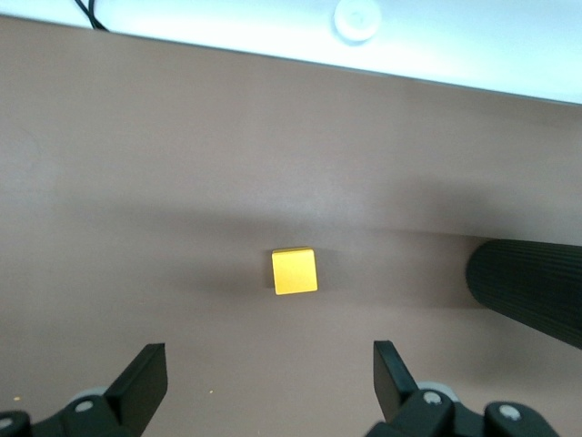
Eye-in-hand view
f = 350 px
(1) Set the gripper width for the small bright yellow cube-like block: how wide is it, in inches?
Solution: 1.9 inches
